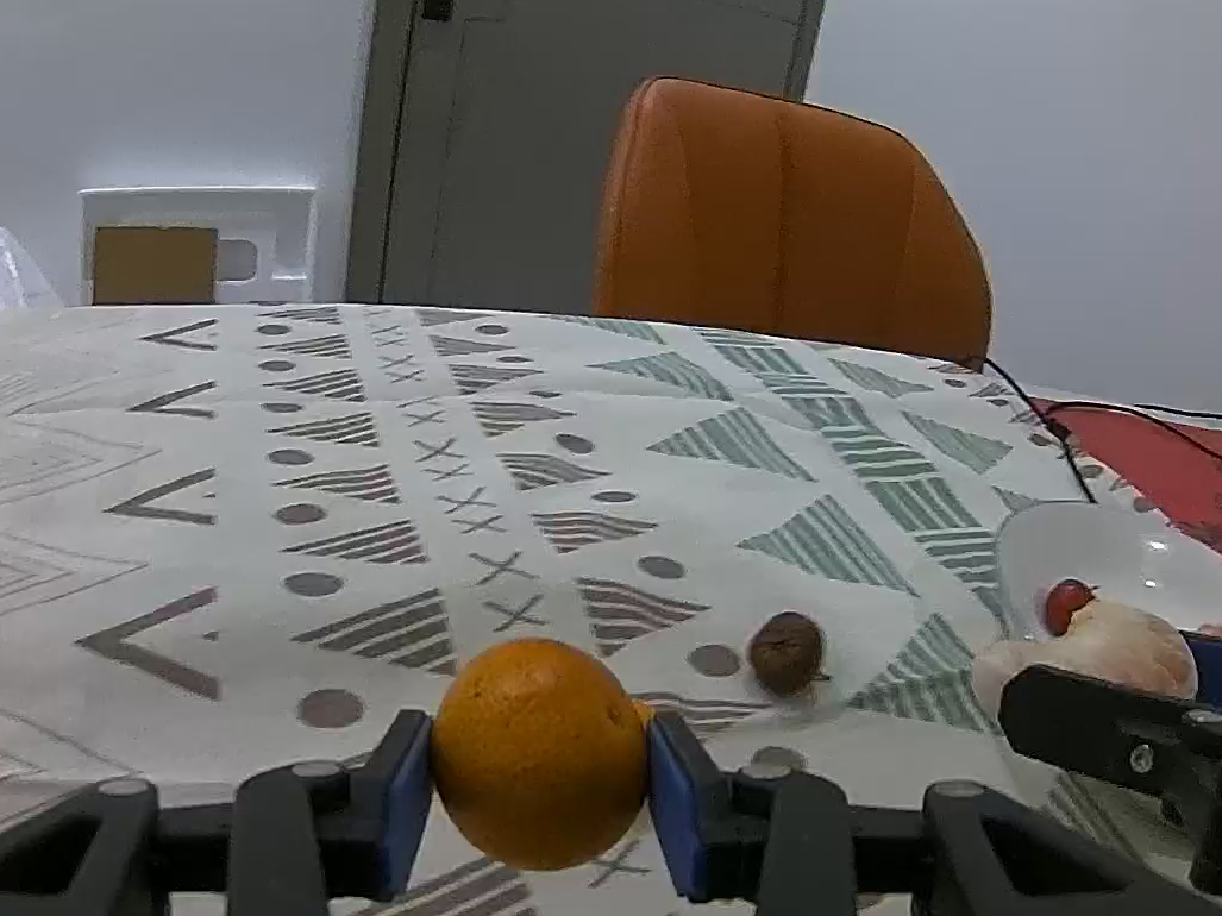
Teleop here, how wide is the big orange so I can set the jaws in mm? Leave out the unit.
32
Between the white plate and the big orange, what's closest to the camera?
big orange
